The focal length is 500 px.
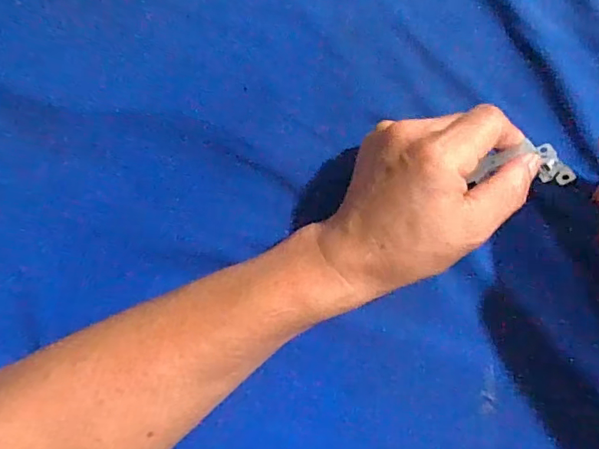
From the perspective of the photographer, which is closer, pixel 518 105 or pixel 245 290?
pixel 245 290

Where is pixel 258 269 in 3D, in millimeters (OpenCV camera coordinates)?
(-20, 23, 287)

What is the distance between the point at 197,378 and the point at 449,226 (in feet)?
0.506

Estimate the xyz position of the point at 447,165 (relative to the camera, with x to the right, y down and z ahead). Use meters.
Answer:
(0.075, -0.030, 0.237)

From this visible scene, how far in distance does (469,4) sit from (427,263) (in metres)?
0.182

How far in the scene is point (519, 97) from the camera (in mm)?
310

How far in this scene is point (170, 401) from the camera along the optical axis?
11.14 inches

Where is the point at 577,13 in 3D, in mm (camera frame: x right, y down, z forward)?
(190, -144, 300)

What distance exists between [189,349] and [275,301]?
1.95 inches

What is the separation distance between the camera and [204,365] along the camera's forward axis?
28.0cm

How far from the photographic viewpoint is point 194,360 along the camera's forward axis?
27.8 cm

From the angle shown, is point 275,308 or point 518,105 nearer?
point 275,308

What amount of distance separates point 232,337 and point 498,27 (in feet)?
0.839

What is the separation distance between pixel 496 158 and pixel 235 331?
17.4 centimetres

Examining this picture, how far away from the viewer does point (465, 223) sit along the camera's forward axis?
252 millimetres

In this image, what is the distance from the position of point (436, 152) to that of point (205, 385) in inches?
6.88

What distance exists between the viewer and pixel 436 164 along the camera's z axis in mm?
236

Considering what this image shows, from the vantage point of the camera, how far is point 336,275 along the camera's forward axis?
10.72 inches

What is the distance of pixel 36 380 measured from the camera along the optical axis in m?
0.280

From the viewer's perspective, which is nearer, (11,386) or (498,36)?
(11,386)

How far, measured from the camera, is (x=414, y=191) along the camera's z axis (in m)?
0.244
